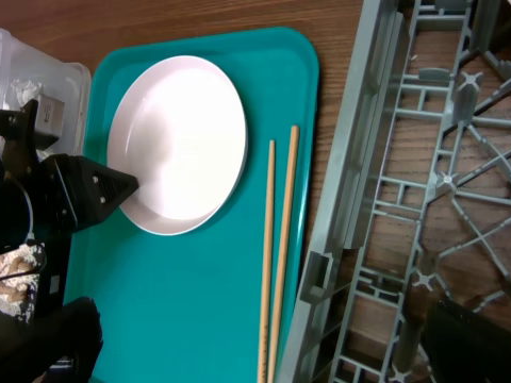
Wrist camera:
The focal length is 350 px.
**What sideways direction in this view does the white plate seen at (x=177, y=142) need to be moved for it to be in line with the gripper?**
right

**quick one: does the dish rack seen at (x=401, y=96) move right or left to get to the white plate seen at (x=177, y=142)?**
left

